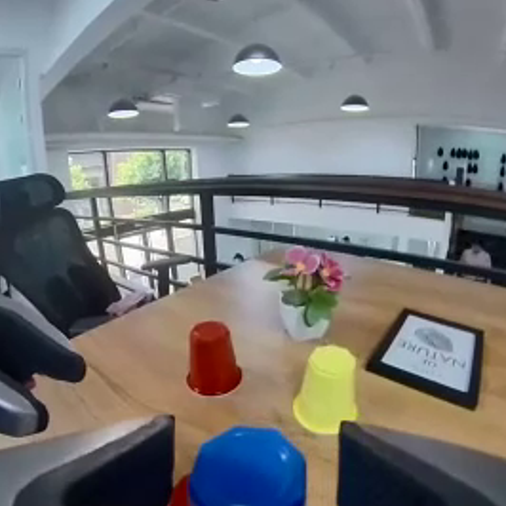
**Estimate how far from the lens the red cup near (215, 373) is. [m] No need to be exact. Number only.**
0.34

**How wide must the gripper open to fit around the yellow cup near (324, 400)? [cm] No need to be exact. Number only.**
6

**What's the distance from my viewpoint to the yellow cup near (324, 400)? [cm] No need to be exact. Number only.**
28

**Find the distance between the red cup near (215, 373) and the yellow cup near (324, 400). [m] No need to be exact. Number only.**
0.13

